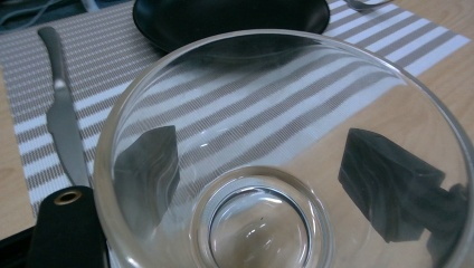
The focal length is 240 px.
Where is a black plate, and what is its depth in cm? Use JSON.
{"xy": [224, 17], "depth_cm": 28.7}
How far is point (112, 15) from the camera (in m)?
0.295
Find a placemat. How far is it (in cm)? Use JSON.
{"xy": [113, 67], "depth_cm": 23.8}
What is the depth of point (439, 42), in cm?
26.5
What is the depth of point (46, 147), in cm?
18.3
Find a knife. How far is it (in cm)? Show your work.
Pixel: (59, 112)
Edges: (49, 110), (73, 105)
Apparent size = sqrt((73 - 49)^2 + (110 - 105)^2) = 25 px
Physical size: about 2.0 cm
Depth = focal length * physical size / apparent size = 240 * 2.0 / 25 = 19.2 cm
